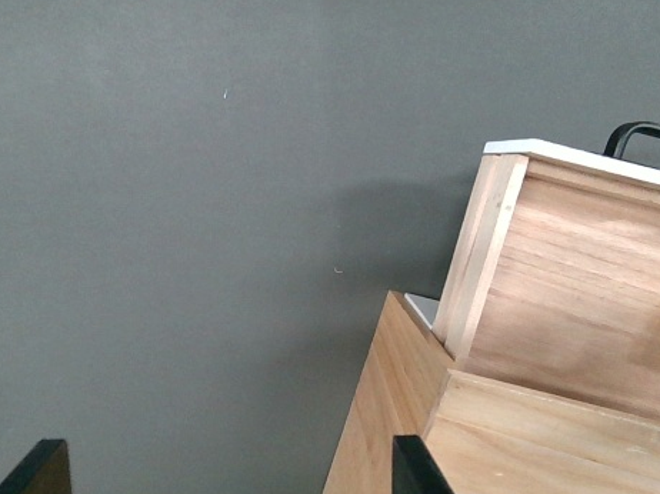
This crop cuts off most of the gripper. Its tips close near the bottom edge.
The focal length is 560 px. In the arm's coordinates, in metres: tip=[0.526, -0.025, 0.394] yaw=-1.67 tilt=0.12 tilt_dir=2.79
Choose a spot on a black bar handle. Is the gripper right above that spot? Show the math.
Black bar handle: pixel (646, 129)
Going straight down, the gripper lands at: (270, 245)
Gap right in the image ≈ 0.275 m
Gap up in the image ≈ 0.106 m
Image right, in the arm's axes = (cos(yaw), sin(yaw)) = (cos(-1.67), sin(-1.67)) = (-0.099, -0.995)
Image up, in the arm's axes = (-sin(yaw), cos(yaw)) = (0.995, -0.099)
Move = gap right × image right + gap up × image up = 0.275 × (-0.099, -0.995) + 0.106 × (0.995, -0.099) = (0.078, -0.284) m
Goal = tip + move = (0.526, -0.025) + (0.078, -0.284) = (0.604, -0.309) m
Length of the move = √(0.078² + (-0.284)²) = 0.295 m
Lined up (within 0.02 m)? 0.295 ≥ 0.02, so no
